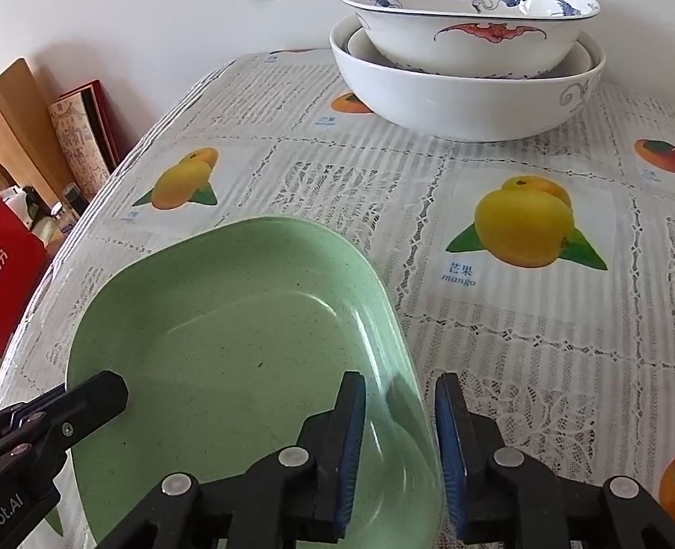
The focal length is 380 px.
Please tell me the depth of the spot at pixel (196,257) as seen from the camera.
A: 110 mm B: 163 mm
Answer: B
Less than 30 mm between the lens and the spot at pixel (581,527)?
A: No B: Yes
Answer: A
Please report the distance between the lens and the spot at pixel (331,88).
A: 315 mm B: 66 mm C: 145 mm
Answer: A
How much distance separates the camera from the spot at pixel (454,348)?
A: 246 mm B: 164 mm
Answer: B
how far away is the spot at pixel (579,399) from the spot at pixel (196,257)
A: 180 mm B: 93 mm
Answer: A
How big is the depth gap between the spot at pixel (503,295) and the spot at pixel (579,399)?
A: 7 mm B: 37 mm C: 12 mm D: 21 mm
Answer: B
Let me know the depth of the spot at pixel (651,120).
A: 233 mm B: 347 mm
Answer: A
